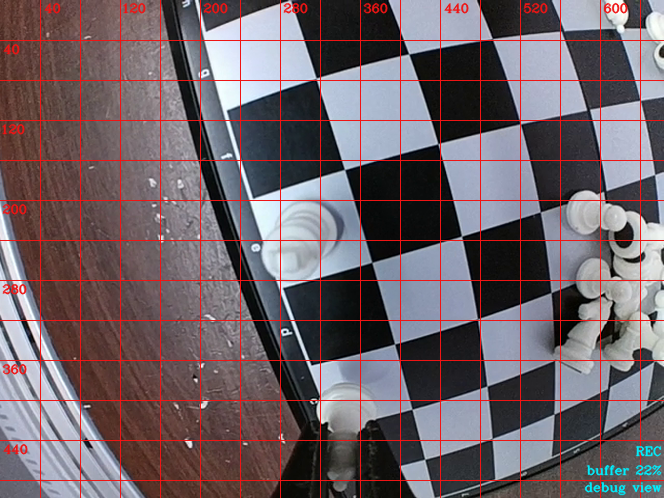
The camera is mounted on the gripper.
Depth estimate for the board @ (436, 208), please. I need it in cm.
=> 11 cm
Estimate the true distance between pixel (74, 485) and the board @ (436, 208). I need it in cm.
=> 31 cm
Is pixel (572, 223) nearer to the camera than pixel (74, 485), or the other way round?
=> pixel (572, 223)
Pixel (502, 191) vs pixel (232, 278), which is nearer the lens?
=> pixel (502, 191)
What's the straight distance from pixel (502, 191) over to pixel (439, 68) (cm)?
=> 5 cm
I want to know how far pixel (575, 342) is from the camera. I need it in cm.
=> 11 cm
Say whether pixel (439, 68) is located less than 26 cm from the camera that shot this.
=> yes
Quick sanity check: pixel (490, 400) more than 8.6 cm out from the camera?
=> yes
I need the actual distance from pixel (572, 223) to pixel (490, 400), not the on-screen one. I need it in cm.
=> 8 cm
